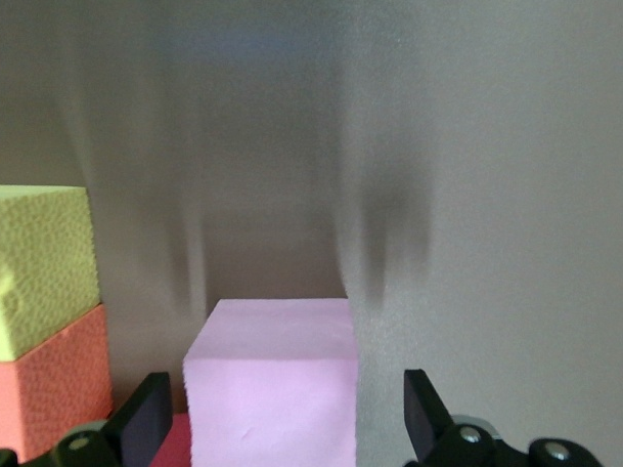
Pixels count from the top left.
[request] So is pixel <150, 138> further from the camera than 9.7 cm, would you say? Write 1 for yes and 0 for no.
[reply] 1
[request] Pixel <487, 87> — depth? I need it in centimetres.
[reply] ~17.4 cm
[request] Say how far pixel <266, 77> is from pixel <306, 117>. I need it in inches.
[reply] ~1.0 in
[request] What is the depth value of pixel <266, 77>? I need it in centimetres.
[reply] ~17.6 cm
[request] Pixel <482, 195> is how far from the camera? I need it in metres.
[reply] ~0.183 m
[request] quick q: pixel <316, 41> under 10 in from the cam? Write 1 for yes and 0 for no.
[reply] 1
